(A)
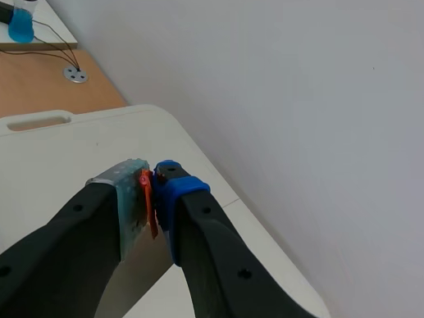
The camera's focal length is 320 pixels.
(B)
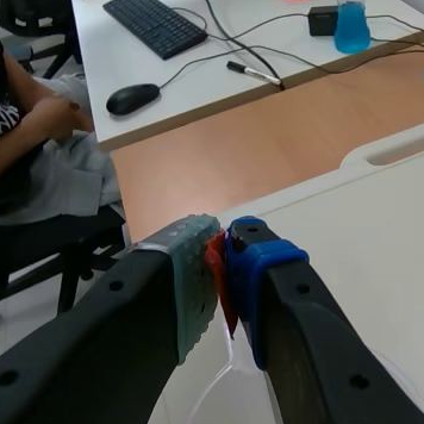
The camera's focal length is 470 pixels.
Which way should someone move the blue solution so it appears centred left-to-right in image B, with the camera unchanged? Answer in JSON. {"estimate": "left"}
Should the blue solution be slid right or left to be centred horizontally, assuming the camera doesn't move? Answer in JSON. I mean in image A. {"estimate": "right"}
